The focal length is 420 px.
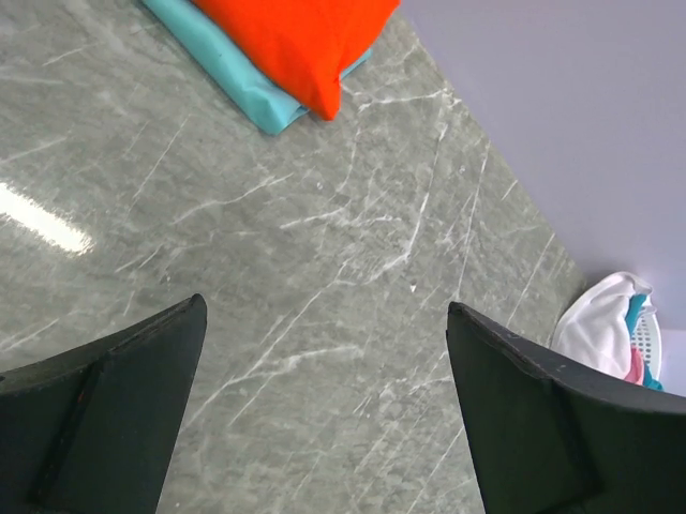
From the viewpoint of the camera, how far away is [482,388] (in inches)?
4.33

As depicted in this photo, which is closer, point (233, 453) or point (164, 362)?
point (164, 362)

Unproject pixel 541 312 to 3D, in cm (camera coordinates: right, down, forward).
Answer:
(34.6, 9.1, 72.2)

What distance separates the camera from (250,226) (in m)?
0.39

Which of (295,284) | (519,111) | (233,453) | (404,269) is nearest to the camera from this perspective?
(233,453)

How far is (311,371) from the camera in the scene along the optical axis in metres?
0.42

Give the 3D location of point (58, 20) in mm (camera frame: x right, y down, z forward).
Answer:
(-204, -172, 299)

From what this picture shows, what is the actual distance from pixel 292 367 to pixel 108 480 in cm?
32.3

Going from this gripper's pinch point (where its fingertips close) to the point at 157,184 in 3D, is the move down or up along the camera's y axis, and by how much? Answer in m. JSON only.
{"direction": "up", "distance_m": 0.078}

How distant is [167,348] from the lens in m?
0.12

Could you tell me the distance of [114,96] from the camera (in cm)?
32.0

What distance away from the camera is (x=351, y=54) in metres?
0.41

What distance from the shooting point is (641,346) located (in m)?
0.85

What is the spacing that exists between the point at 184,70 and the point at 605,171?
1.903 ft

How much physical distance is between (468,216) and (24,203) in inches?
20.06

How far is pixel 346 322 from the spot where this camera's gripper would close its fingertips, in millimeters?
307

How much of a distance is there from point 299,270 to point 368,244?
0.10 meters

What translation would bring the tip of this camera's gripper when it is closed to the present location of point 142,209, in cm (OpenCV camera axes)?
(-15.1, -5.7, 17.9)

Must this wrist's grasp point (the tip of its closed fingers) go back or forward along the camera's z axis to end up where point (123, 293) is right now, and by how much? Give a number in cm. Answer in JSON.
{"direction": "forward", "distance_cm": 16.8}

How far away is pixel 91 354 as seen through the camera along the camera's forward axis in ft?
0.30

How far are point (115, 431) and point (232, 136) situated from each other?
0.33 metres

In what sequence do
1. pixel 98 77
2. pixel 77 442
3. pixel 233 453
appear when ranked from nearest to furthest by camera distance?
pixel 77 442
pixel 98 77
pixel 233 453

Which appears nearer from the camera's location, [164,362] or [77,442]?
[77,442]

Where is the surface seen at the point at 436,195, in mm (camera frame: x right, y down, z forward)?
(126, -85, 556)

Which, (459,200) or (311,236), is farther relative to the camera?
(459,200)

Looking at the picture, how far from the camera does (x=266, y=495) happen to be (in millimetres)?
383

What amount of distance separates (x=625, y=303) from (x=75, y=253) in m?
0.81
